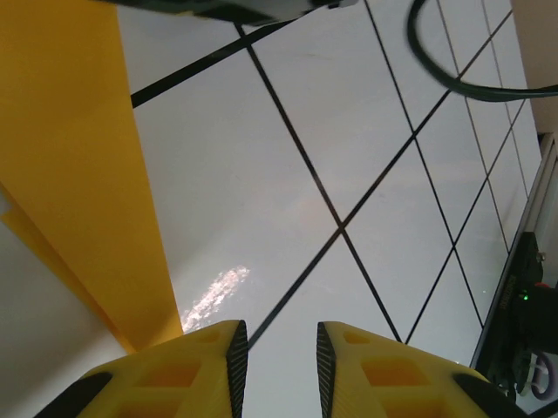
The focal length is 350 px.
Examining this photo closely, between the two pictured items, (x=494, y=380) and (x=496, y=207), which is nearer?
(x=494, y=380)

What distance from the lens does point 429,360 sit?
68 millimetres

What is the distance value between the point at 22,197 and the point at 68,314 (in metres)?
0.036

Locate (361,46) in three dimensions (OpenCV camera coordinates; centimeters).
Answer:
(4.8, -9.4, 19.6)

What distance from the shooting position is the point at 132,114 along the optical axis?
0.112m

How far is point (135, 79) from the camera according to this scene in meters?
0.113

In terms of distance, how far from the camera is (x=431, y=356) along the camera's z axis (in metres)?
0.069

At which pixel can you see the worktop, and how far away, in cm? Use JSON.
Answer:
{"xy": [227, 218], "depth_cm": 13.6}

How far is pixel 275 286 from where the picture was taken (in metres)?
0.151

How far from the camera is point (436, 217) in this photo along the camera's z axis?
25.3 centimetres

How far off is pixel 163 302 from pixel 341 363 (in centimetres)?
7.2

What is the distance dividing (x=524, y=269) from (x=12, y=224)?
443 millimetres

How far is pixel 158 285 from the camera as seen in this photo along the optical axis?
0.116 meters

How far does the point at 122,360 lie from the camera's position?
0.225 ft

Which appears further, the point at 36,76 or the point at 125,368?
the point at 36,76

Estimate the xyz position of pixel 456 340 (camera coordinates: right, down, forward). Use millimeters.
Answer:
(143, 103, 273)

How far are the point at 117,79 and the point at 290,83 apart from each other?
7.8 centimetres

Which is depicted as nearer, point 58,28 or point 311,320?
point 58,28
